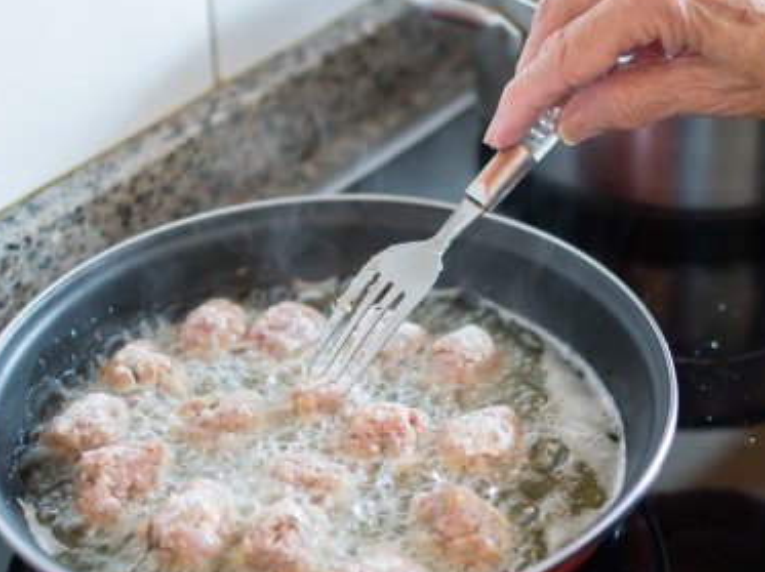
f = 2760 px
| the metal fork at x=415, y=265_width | 23 millimetres |
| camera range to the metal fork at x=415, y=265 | 1108 millimetres |
